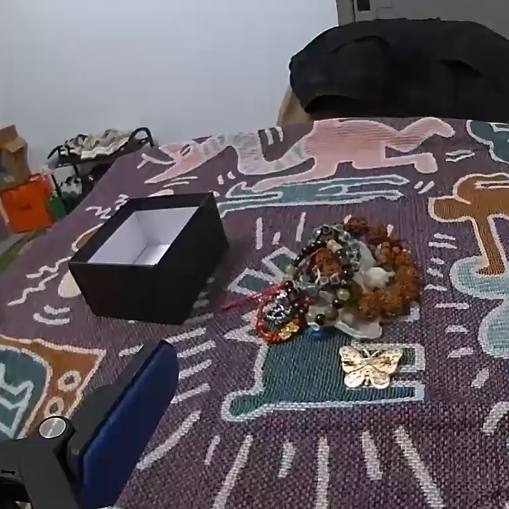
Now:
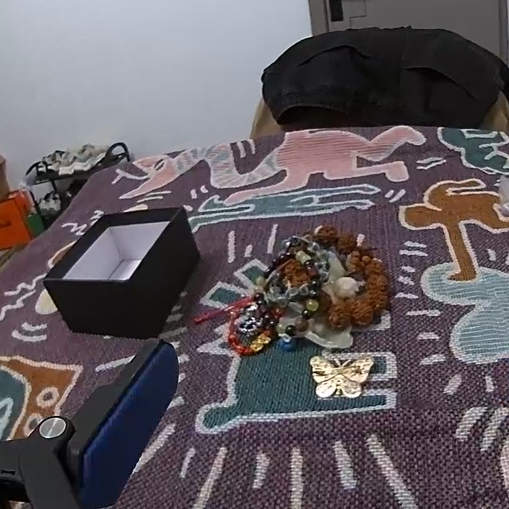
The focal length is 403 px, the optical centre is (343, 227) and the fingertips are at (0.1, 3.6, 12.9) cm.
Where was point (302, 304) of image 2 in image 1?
[332, 293]
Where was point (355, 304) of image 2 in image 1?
[385, 294]
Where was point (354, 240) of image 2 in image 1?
[384, 231]
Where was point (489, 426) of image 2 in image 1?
out of view
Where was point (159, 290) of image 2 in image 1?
[186, 275]
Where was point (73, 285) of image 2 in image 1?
[98, 268]
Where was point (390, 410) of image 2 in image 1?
[418, 402]
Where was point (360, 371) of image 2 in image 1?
[389, 362]
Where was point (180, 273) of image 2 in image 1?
[207, 259]
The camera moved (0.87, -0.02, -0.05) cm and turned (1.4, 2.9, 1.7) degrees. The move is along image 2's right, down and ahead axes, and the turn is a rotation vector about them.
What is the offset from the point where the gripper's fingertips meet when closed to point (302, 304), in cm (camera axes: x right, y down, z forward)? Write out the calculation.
Match in image 1: (332, 293)
Lens distortion: small
Without the rotation = (332, 293) rotated by (-1.4, -2.9, -1.7) degrees = (314, 304)
Parallax in x = 314 − 302 = 12 px
Pixels from centre = 314 − 343 = -29 px
Depth = (focal length × move right − pixels from centre × move ahead) / parallax = (403 × 0.87 − (-29) × (-0.05)) / 12 = (350.61 − 1.45) / 12 = 349.16 / 12 = 29.1 cm
Right of the camera = (x − centre x) × depth / focal length = (302 − 343) × 29.1 / 403 = -3.0 cm
Down from the camera = (y − centre y) × depth / focal length = (304 − 227) × 29.1 / 403 = 5.6 cm
Offset = (right, down, depth) − fingertips = (-3.0, 5.6, 29.1) − (0.1, 3.6, 12.9) = (-3.1, 2.0, 16.2) cm
Between the fingers? no
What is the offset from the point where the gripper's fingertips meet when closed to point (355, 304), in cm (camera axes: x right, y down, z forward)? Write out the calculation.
Match in image 1: (385, 294)
Lens distortion: small
Without the rotation = (385, 294) rotated by (-1.4, -2.9, -1.7) degrees = (367, 303)
Parallax in x = 367 − 355 = 12 px
Pixels from centre = 367 − 343 = 24 px
Depth = (focal length × move right − pixels from centre × move ahead) / parallax = (403 × 0.87 − 24 × (-0.05)) / 12 = (350.61 − (-1.2)) / 12 = 351.81 / 12 = 29.3 cm
Right of the camera = (x − centre x) × depth / focal length = (355 − 343) × 29.3 / 403 = 0.9 cm
Down from the camera = (y − centre y) × depth / focal length = (304 − 227) × 29.3 / 403 = 5.6 cm
Offset = (right, down, depth) − fingertips = (0.9, 5.6, 29.3) − (0.1, 3.6, 12.9) = (0.8, 2.0, 16.4) cm
Between the fingers? no
